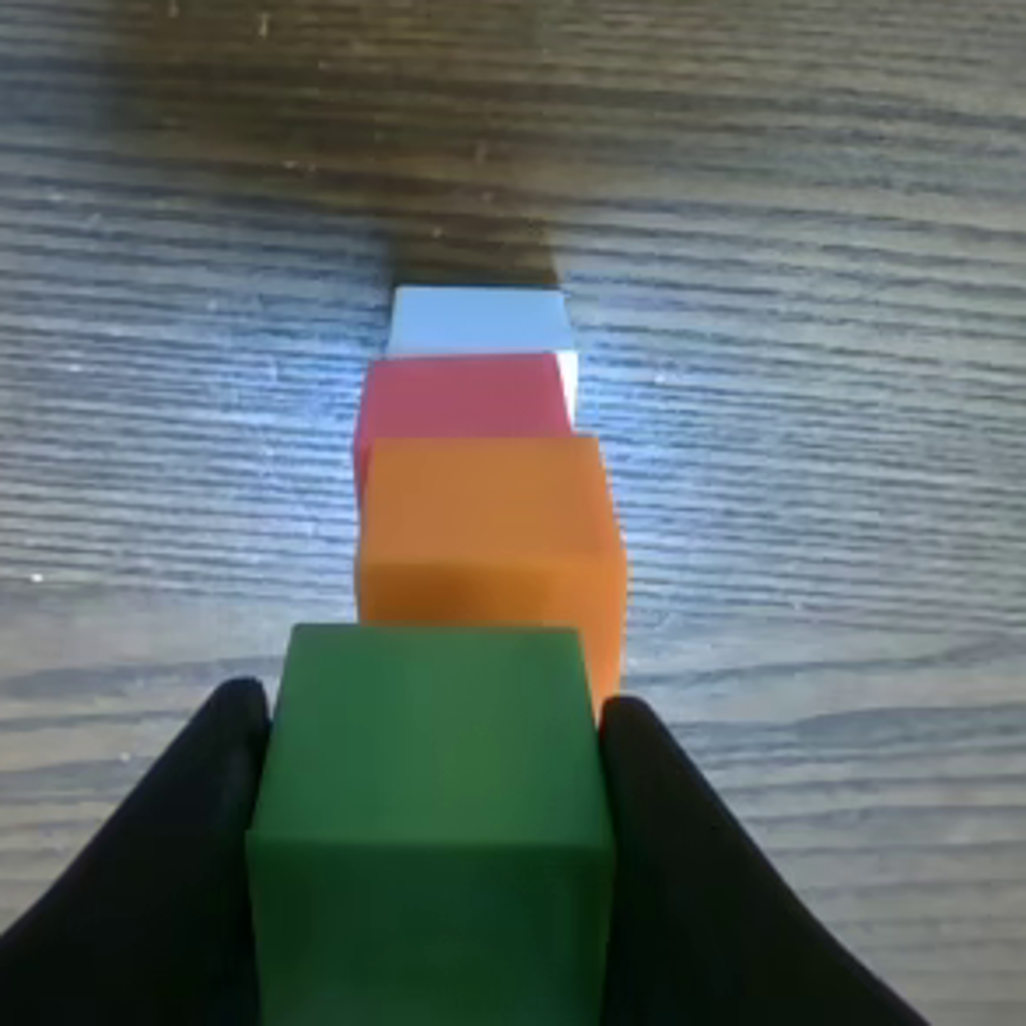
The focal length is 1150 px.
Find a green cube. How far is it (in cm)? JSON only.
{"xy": [425, 845], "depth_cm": 8.1}
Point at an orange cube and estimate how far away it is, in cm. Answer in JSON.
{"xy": [488, 516], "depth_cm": 11.6}
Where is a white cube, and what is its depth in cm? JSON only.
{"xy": [449, 320], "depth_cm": 16.6}
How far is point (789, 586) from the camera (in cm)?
19.8
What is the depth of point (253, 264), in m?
0.176
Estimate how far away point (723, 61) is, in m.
0.163
